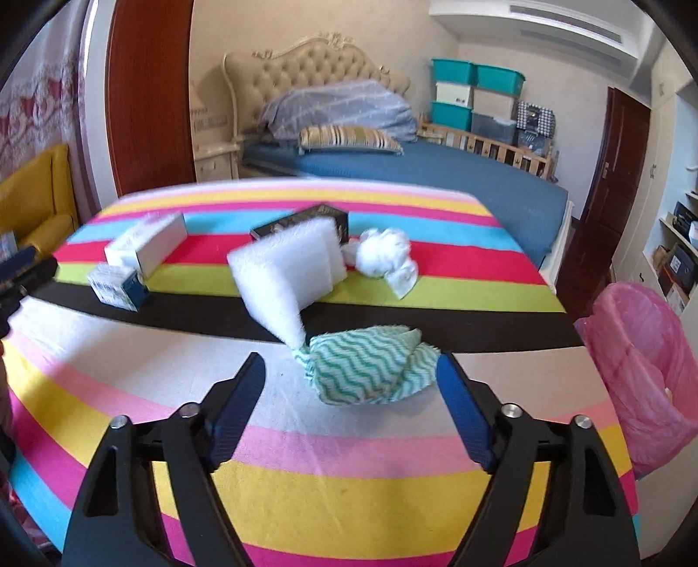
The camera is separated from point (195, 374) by 15.0 centimeters.
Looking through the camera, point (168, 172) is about 63.1 centimeters away.
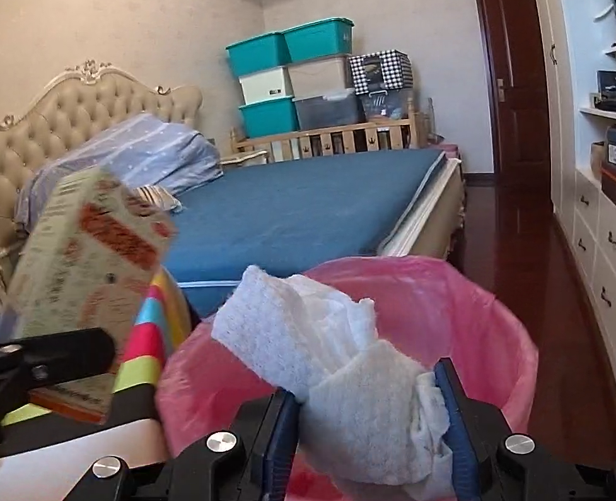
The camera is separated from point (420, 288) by 29.2 centimeters.
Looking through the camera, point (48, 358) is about 11.7 centimeters away.
